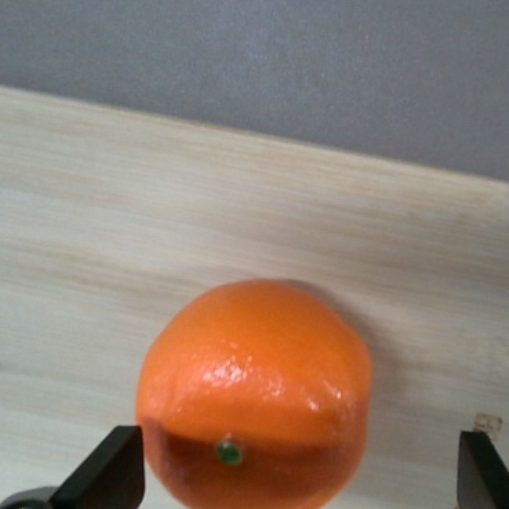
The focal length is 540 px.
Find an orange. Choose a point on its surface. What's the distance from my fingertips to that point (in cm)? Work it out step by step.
Where the fingertips would meet: pixel (301, 460), depth ≈ 16.4 cm
Orange: pixel (255, 380), depth ≈ 14.9 cm
Ahead = object depth − fingertip depth = 14.9 − 16.4 = -1.5 cm
Right of the fingertips ≈ -1.2 cm
Down from the fingertips ≈ -2.8 cm
Straight-line distance = √(ahead² + right² + down²) = √((-1.5)² + (-1.2)² + (-2.8)²) = 3.4 cm
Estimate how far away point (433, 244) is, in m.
0.188
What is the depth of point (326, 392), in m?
0.153
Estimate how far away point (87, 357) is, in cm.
20.7
